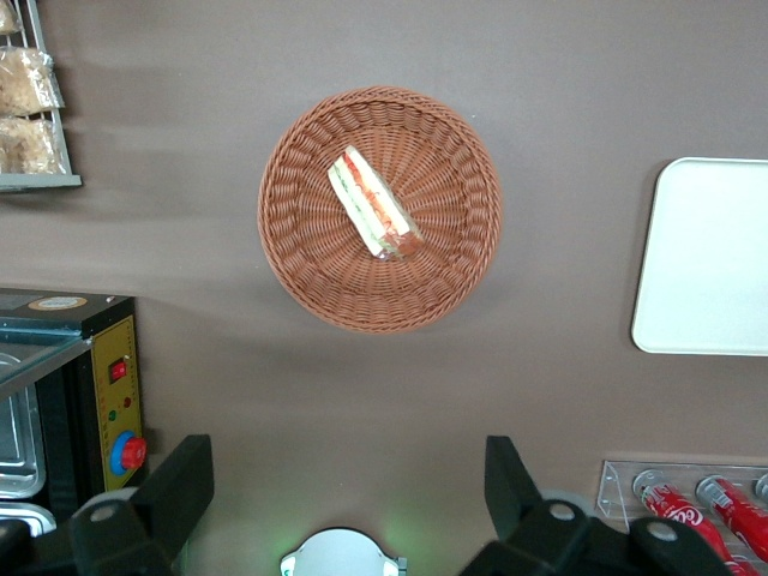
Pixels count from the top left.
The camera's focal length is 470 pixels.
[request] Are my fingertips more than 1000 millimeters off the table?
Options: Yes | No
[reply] No
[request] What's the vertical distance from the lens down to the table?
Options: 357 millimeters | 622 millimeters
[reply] 622 millimeters
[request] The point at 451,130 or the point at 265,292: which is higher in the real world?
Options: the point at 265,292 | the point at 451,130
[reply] the point at 451,130
